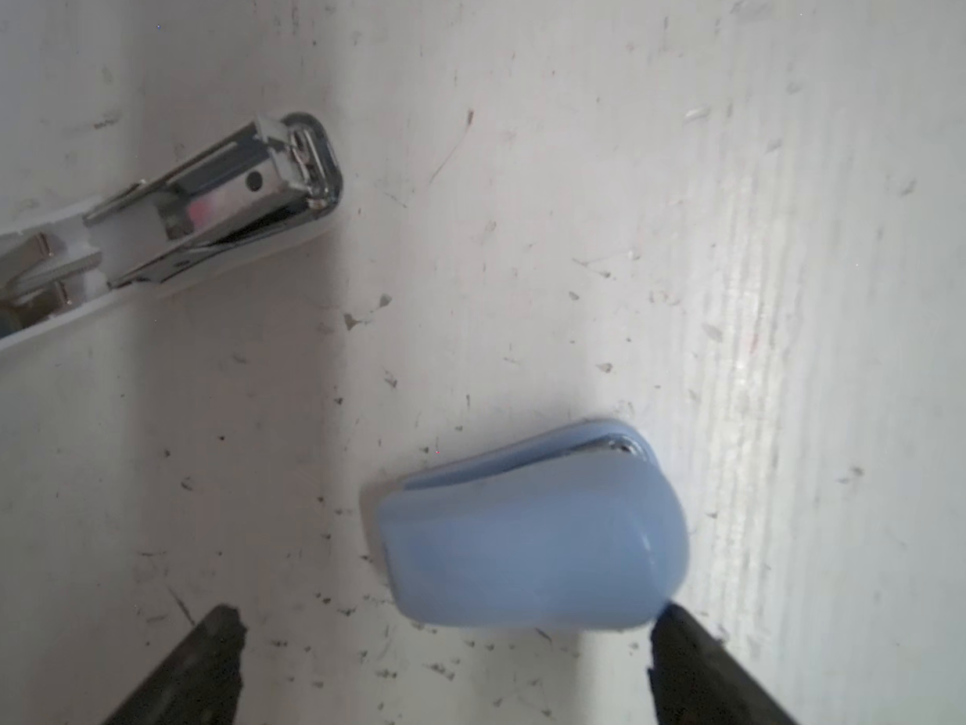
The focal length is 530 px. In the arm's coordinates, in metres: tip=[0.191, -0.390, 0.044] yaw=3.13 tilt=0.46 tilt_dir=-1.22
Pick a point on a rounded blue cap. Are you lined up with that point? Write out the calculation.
Rounded blue cap: at (531, 529)
Where the gripper would land: (444, 608)
Error right in the image ≈ 0.017 m
Error up in the image ≈ 0.016 m
Image right, in the arm's axes = (cos(yaw), sin(yaw)) = (cos(3.13), sin(3.13)) = (-1.000, 0.012)
Image up, in the arm's axes = (-sin(yaw), cos(yaw)) = (-0.012, -1.000)
Move = error right × image right + error up × image up = 0.017 × (-1.000, 0.012) + 0.016 × (-0.012, -1.000) = (-0.017, -0.016) m
New position = tip + move = (0.191, -0.390) + (-0.017, -0.016) = (0.174, -0.406) m
Distance to move = √((-0.017)² + (-0.016)²) = 0.023 m
Lined up (within 0.02 m)? 0.023 ≥ 0.02, so no
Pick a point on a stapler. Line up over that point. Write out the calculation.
Stapler: at (84, 251)
Where the gripper would land: (444, 608)
Error right in the image ≈ -0.085 m
Error up in the image ≈ 0.067 m
Image right, in the arm's axes = (cos(yaw), sin(yaw)) = (cos(3.13), sin(3.13)) = (-1.000, 0.012)
Image up, in the arm's axes = (-sin(yaw), cos(yaw)) = (-0.012, -1.000)
Move = error right × image right + error up × image up = -0.085 × (-1.000, 0.012) + 0.067 × (-0.012, -1.000) = (0.084, -0.068) m
New position = tip + move = (0.191, -0.390) + (0.084, -0.068) = (0.275, -0.458) m
Distance to move = √(0.084² + (-0.068)²) = 0.108 m
Lined up to begin with (within 0.02 m)? 0.108 ≥ 0.02, so no
